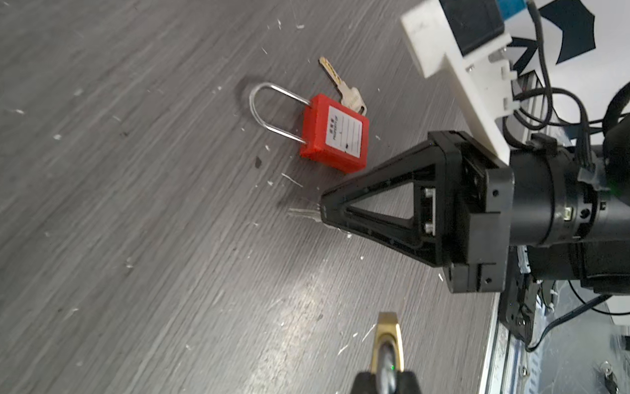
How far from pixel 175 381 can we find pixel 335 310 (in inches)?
3.90

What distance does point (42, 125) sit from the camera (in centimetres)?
17.1

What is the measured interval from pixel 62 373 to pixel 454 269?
0.178m

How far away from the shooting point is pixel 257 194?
0.713ft

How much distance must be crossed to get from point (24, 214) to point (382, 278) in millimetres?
204

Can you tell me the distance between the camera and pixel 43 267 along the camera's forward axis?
0.163m

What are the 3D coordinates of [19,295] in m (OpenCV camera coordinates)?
(-0.113, 0.037, 0.158)

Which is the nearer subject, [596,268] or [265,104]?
[265,104]

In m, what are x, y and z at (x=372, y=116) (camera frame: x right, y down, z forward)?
(0.052, -0.065, 0.285)

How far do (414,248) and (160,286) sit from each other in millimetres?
134

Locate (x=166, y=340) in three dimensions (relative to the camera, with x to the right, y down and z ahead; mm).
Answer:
(-69, 66, 180)

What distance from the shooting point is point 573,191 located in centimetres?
16.1

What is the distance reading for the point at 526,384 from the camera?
35.1 centimetres

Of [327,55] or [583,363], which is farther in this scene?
[583,363]

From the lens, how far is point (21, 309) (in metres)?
0.157

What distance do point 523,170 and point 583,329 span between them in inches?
19.93

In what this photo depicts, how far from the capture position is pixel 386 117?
29.4 centimetres

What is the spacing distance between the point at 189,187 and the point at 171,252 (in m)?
0.033

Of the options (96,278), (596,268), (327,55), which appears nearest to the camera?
(96,278)

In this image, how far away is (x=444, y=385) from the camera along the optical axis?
0.281 meters

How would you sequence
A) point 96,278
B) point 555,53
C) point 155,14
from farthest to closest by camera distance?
point 555,53 → point 155,14 → point 96,278

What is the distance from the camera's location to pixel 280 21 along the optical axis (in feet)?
0.814

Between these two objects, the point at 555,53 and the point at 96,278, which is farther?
the point at 555,53
